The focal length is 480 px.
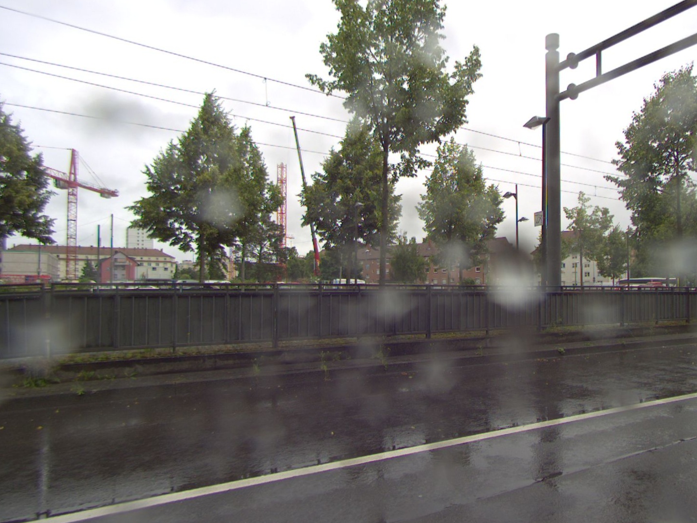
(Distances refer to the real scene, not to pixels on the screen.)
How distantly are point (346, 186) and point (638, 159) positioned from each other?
1921 cm

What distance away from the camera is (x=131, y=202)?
91.0 feet

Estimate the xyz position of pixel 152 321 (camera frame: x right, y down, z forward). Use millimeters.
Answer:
(-2657, 783, 6785)

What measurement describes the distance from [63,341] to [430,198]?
17.9 meters

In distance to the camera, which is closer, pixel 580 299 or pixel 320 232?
pixel 580 299

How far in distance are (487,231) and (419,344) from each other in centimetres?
3024

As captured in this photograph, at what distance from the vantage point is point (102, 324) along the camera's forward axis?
6531mm

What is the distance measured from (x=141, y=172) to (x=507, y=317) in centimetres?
2483

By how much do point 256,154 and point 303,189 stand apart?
13.6 m

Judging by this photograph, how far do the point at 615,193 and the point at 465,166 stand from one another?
8.87m

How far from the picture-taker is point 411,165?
9312 mm

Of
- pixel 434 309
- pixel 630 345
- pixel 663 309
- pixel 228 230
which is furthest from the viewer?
pixel 228 230

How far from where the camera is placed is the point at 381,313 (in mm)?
8267

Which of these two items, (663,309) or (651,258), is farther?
(651,258)

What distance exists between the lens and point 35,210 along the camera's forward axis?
89.0ft

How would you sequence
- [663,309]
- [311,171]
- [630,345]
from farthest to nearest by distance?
1. [311,171]
2. [663,309]
3. [630,345]

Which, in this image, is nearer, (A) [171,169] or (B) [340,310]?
(B) [340,310]

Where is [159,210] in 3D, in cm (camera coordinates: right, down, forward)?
(-1073, -278, 2850)

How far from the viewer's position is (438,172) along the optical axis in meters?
22.4

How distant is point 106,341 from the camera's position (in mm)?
6512

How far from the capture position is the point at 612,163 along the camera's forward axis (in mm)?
13483

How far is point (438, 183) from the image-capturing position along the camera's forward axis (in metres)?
22.5

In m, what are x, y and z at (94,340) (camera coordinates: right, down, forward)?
(-3.28, 0.99, 6.54)
